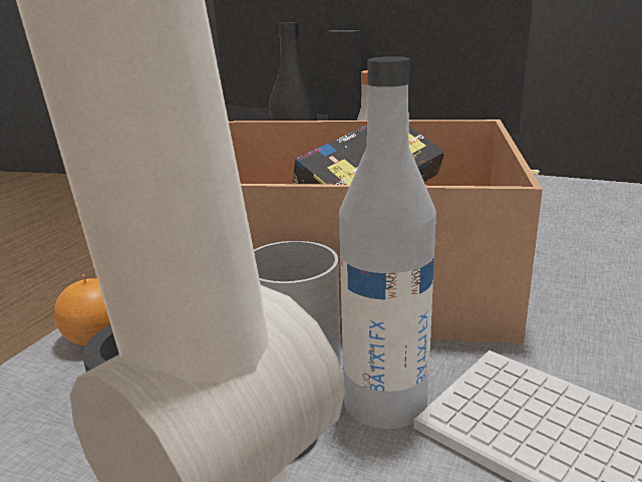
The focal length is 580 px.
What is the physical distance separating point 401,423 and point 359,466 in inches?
2.28

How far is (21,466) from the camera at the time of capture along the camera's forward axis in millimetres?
475

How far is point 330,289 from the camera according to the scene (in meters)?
0.532

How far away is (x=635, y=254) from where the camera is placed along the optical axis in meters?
0.789

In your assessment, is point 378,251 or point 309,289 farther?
point 309,289

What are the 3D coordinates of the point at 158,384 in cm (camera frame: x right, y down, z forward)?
(-6.4, 5.6, 22.8)

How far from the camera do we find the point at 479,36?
0.860 m

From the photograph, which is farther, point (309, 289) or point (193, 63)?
point (309, 289)

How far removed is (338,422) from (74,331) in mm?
293

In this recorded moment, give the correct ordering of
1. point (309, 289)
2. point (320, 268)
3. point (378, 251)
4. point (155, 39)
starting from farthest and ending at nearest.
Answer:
point (320, 268) → point (309, 289) → point (378, 251) → point (155, 39)

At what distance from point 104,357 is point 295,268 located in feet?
0.668

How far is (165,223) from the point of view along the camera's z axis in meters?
0.213

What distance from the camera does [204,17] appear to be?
0.217m

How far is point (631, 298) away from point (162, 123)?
647 millimetres

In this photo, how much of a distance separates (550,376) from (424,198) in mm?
227

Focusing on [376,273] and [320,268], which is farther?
[320,268]

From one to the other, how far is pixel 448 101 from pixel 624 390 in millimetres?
534

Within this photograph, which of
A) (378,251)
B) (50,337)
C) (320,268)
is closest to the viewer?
(378,251)

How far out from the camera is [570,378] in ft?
1.814

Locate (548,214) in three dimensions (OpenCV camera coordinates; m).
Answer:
(0.366, -0.043, 0.934)

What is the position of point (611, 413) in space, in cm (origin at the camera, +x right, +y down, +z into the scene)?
(24.1, 14.3, 48.2)

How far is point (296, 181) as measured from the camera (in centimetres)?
69.1

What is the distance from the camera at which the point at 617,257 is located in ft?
2.569
